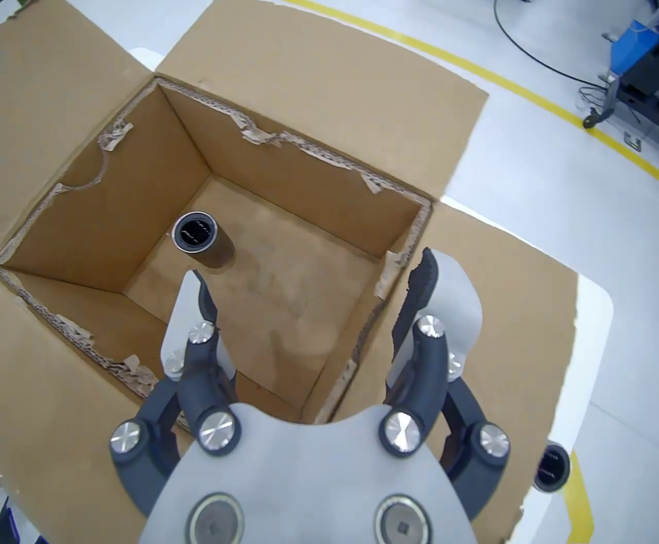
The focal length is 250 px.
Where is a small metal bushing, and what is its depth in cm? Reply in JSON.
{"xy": [197, 235], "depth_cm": 29.6}
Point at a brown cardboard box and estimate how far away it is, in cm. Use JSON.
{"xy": [321, 140], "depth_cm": 20.4}
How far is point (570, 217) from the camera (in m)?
1.053
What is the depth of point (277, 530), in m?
0.040
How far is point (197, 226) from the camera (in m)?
0.288
